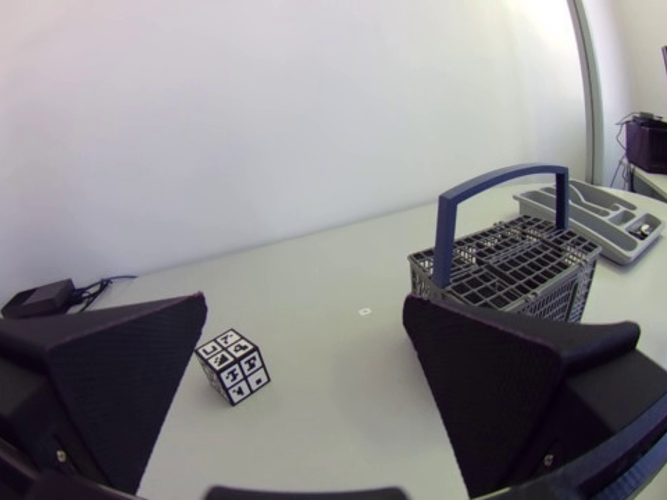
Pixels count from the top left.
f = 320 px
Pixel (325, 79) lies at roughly 70 cm from the camera.
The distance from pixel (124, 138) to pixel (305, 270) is 54 cm.
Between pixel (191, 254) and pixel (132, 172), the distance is 26 cm.
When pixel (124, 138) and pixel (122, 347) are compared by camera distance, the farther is pixel (124, 138).
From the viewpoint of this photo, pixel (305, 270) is 63 cm away.
